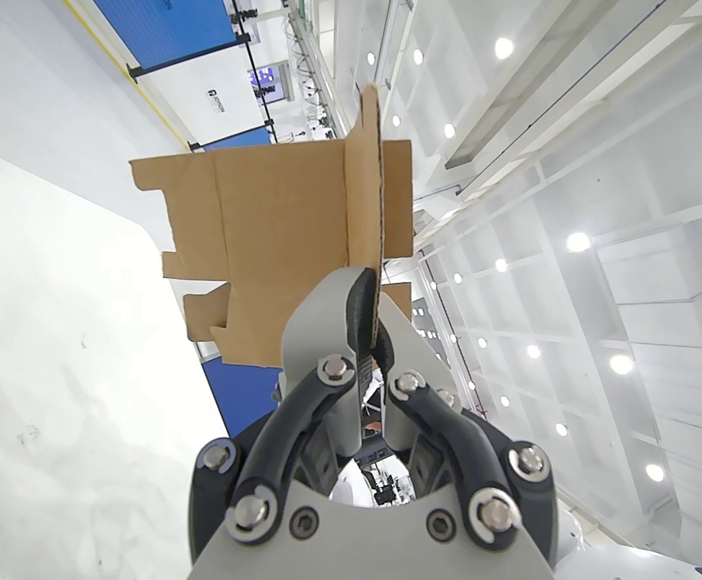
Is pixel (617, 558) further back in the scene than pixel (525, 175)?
No.

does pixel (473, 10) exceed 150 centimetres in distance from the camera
Yes.

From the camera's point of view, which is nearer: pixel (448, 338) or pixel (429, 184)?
Pixel (429, 184).

